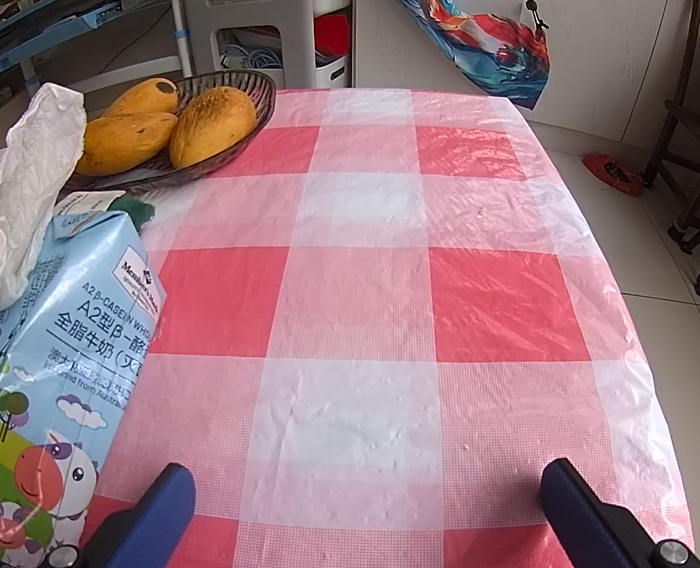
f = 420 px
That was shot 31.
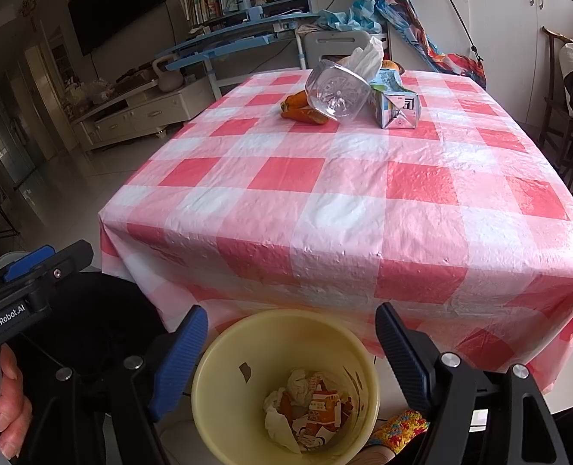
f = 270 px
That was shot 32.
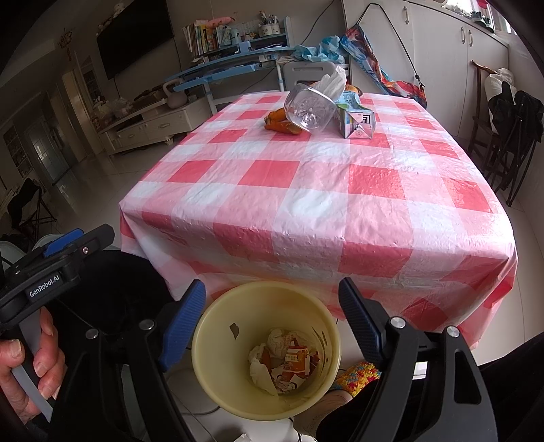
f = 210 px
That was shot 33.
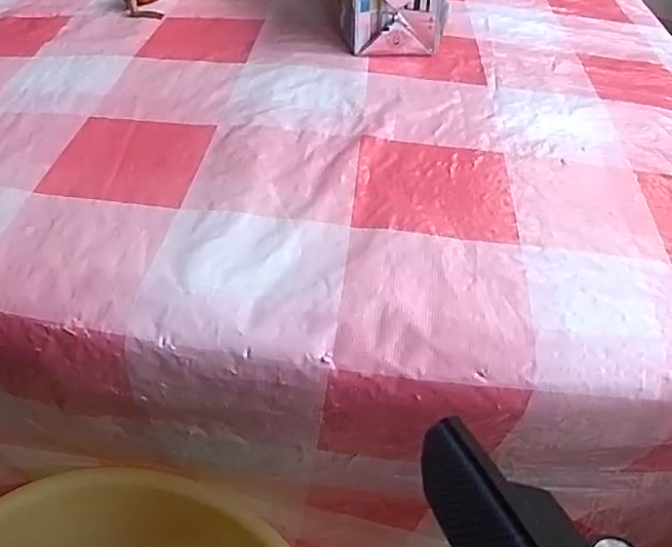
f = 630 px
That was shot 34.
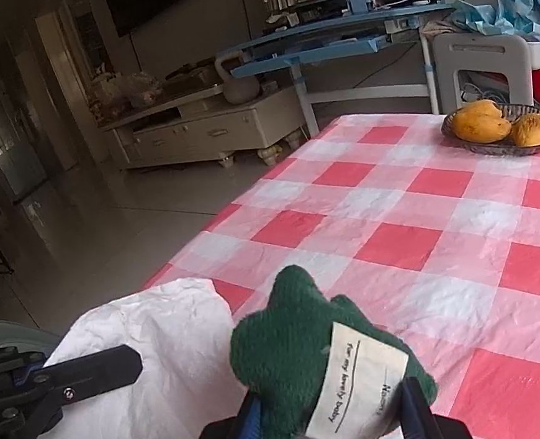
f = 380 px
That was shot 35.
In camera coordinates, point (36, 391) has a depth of 11 cm.
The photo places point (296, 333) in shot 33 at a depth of 44 cm.
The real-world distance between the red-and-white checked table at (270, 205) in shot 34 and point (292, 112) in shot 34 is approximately 6 cm.
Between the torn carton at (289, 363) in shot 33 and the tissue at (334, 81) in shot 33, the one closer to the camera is the tissue.
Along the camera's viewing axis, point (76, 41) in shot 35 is 305 cm out.
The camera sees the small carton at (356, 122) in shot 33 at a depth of 24 cm.
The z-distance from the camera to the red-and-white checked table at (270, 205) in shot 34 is 20 cm.
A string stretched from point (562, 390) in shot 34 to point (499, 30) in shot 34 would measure 23 cm.
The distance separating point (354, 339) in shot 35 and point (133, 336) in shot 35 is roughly 11 cm.
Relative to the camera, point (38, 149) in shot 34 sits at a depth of 22 cm.
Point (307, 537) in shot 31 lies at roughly 9 cm from the camera.
